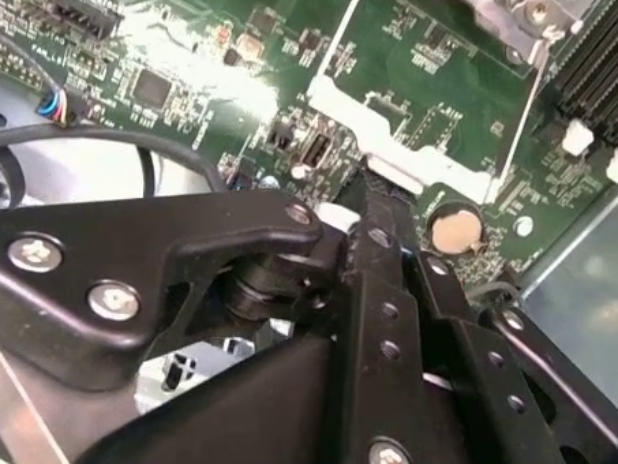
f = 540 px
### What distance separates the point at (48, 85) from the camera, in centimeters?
17.3 centimeters

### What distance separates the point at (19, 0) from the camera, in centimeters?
17.5 centimeters

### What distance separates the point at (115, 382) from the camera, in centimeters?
6.9 centimeters

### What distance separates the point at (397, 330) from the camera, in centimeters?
8.8 centimeters

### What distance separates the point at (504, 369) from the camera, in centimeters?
9.0 centimeters

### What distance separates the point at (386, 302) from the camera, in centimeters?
9.4 centimeters

